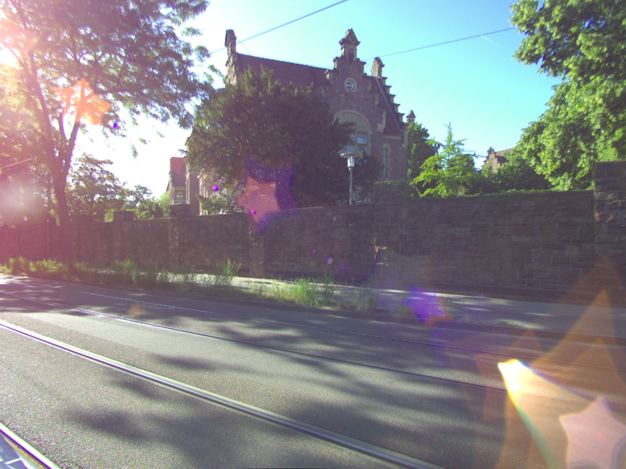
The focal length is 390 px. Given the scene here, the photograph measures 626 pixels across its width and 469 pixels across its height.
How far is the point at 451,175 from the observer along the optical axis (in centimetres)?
4511

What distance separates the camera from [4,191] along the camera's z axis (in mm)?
34454

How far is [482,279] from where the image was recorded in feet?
30.5

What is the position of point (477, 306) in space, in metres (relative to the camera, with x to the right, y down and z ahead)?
(3.30, 1.40, 8.08)

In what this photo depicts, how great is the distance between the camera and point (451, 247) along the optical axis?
31.8 ft

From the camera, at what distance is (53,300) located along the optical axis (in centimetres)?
1015

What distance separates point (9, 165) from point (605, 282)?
4368 cm

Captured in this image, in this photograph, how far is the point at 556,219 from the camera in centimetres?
847

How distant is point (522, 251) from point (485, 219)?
1023mm

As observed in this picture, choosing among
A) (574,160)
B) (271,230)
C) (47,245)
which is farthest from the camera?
(47,245)

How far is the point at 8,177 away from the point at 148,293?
34.1 meters

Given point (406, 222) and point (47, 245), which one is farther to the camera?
point (47, 245)

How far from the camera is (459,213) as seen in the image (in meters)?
9.57

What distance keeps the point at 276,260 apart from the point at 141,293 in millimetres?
4281

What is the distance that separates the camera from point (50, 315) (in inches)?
313

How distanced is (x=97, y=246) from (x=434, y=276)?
17.8 m

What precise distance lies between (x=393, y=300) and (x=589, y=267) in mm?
3873

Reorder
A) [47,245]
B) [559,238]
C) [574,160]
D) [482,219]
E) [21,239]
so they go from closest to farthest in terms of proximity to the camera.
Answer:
[559,238] → [482,219] → [574,160] → [47,245] → [21,239]

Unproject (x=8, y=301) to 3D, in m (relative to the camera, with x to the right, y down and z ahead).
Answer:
(-7.90, 1.70, 9.70)

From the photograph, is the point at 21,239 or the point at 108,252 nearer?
the point at 108,252

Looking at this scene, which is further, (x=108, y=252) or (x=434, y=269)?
(x=108, y=252)

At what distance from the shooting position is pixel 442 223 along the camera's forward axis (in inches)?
387

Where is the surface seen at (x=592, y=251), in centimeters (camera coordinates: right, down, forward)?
(557, 33, 812)
